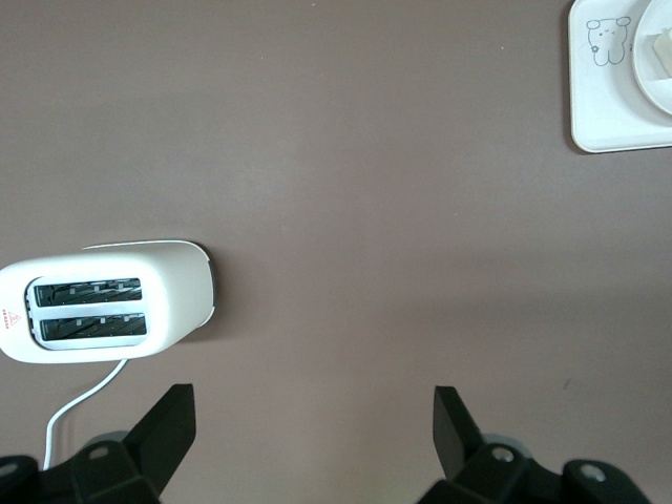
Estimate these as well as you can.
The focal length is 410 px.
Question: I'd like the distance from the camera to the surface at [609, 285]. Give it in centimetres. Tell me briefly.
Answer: It's roughly 60.4 cm from the lens.

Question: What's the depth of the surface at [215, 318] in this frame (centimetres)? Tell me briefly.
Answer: Estimated at 62.9 cm.

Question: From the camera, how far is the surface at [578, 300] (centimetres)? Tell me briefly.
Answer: I'd say 60.8 cm.

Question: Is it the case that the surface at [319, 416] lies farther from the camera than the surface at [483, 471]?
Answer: Yes

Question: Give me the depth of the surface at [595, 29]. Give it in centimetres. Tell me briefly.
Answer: Roughly 56.8 cm.

